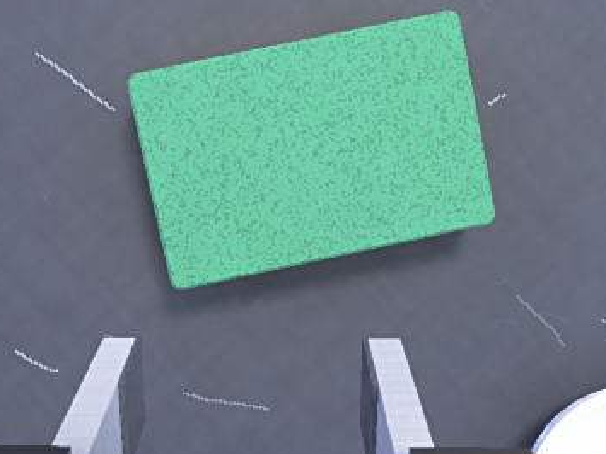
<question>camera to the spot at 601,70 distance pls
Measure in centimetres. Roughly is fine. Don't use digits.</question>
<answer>Twenty-nine centimetres.</answer>
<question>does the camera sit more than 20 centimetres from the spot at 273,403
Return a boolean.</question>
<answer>True</answer>
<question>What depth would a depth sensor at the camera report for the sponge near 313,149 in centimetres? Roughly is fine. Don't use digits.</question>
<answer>Twenty-five centimetres.</answer>
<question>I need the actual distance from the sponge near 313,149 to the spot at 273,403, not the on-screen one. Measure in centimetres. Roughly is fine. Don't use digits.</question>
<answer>Ten centimetres.</answer>
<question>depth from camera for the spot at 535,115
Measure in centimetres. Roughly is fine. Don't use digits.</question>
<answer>Twenty-nine centimetres.</answer>
